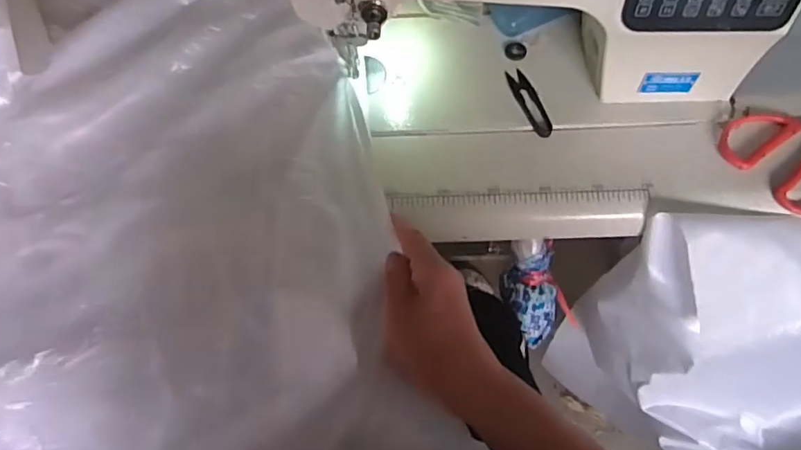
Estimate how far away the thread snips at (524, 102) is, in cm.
61.1
